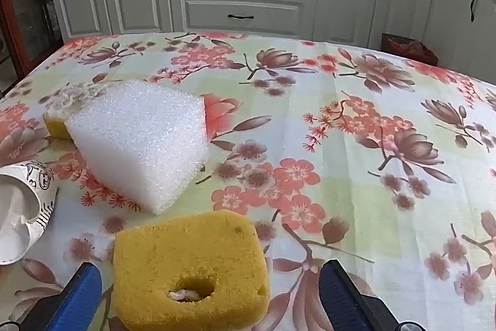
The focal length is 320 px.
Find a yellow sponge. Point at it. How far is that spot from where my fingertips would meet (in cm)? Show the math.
Where the fingertips would meet: at (213, 272), depth ≈ 12.9 cm
Yellow sponge: at (210, 254), depth ≈ 13.4 cm
Ahead = object depth - fingertip depth = 13.4 - 12.9 = 0.5 cm
Right of the fingertips ≈ -0.1 cm
Down from the fingertips ≈ -0.7 cm
Total distance = √(ahead² + right² + down²) = √(0.5² + (-0.1)² + (-0.7)²) = 0.9 cm
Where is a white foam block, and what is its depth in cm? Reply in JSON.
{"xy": [141, 138], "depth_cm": 15.9}
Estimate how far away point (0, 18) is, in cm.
133.4
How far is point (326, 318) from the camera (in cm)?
13.9
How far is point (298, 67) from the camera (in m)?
0.306
